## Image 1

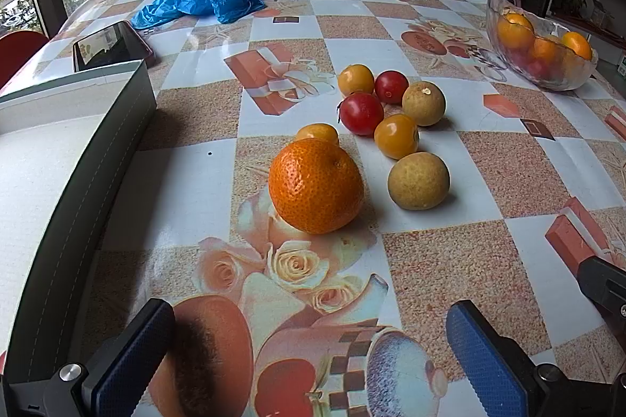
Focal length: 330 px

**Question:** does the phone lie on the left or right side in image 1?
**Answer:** left

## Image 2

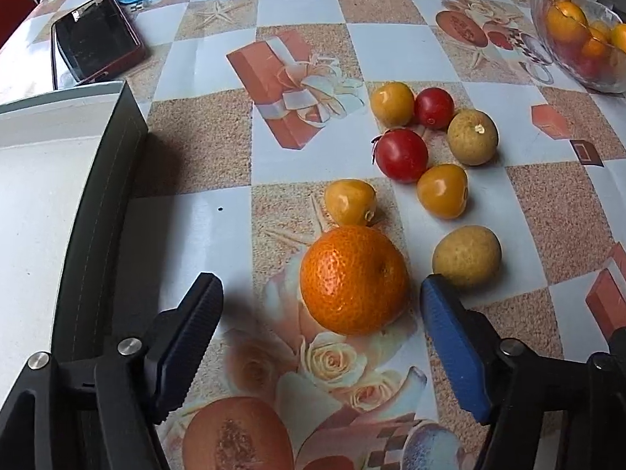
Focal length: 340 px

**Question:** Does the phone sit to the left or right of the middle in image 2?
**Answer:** left

